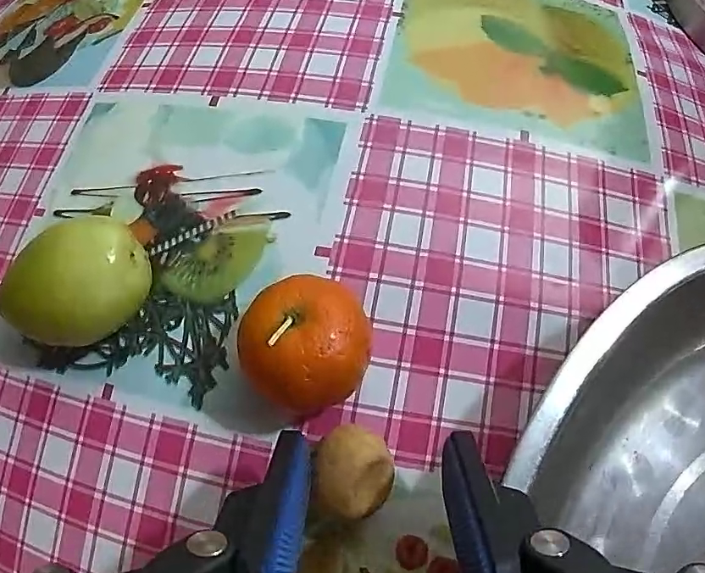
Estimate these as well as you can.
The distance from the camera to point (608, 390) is 12.9 centimeters.
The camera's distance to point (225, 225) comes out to 17.6 centimeters.
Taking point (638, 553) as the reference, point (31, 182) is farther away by 5.9 centimeters.
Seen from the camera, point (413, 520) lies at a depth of 13.7 centimeters.
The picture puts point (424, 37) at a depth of 21.1 centimeters.
